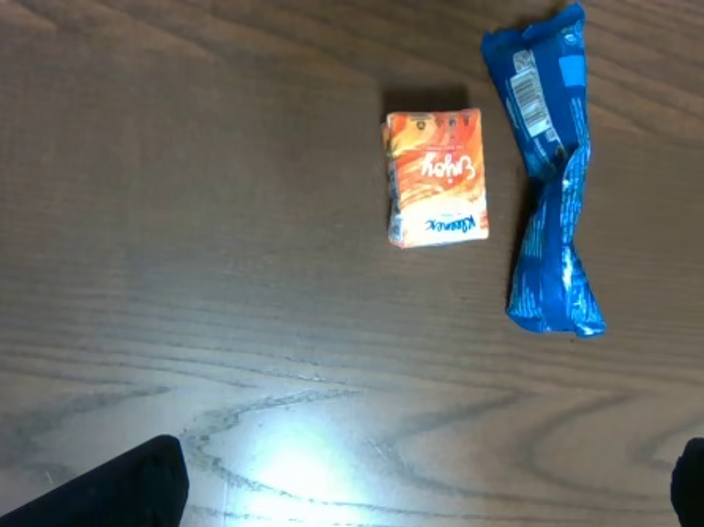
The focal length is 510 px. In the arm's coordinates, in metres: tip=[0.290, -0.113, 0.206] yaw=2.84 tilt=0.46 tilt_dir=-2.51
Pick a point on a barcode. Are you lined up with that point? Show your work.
Barcode: at (526, 87)
Spot straight below the gripper: (322, 309)
Gap right in the image ≈ 0.113 m
Gap up in the image ≈ 0.128 m
Image right, in the arm's axes = (cos(yaw), sin(yaw)) = (cos(2.84), sin(2.84)) = (-0.955, 0.297)
Image up, in the arm's axes = (-sin(yaw), cos(yaw)) = (-0.297, -0.955)
Move = gap right * image right + gap up * image up = 0.113 * (-0.955, 0.297) + 0.128 * (-0.297, -0.955) = (-0.146, -0.089) m
Target = tip + move = (0.290, -0.113) + (-0.146, -0.089) = (0.144, -0.202) m
Distance to move = sqrt((-0.146)^2 + (-0.089)^2) = 0.171 m
Lined up (within 0.02 m)? 0.171 >= 0.02, so no
